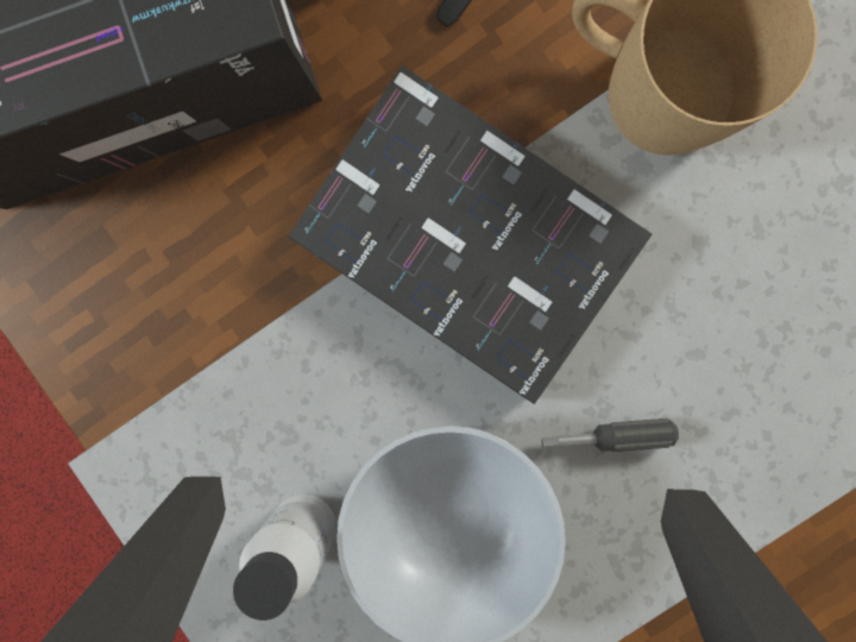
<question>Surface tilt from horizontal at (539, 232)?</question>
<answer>about 0°</answer>
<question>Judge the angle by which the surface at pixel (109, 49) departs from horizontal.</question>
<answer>about 0°</answer>
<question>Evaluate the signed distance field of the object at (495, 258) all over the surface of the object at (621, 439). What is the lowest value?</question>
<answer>about 0.9 inches</answer>
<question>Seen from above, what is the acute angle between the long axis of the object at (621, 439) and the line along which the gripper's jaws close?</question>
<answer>about 6°</answer>
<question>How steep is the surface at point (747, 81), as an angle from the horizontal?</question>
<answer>about 84°</answer>
